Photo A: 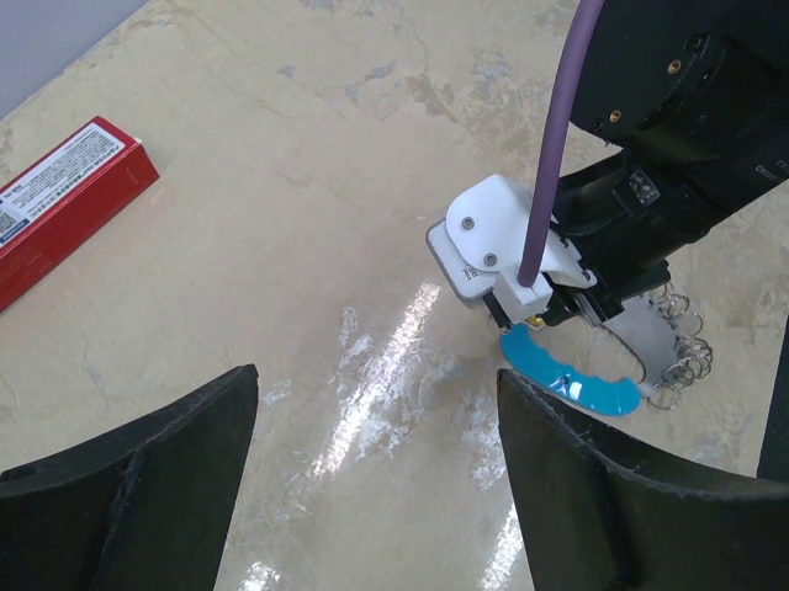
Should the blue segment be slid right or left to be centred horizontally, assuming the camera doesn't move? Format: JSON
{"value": "left"}

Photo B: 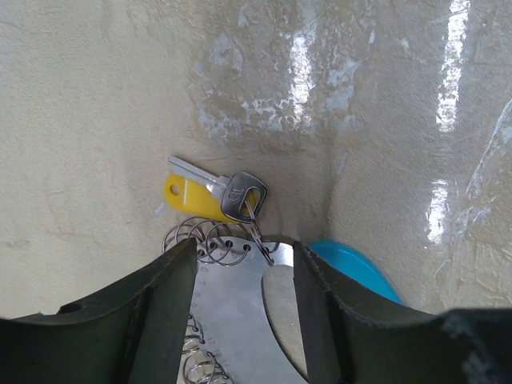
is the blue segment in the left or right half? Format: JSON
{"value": "right"}

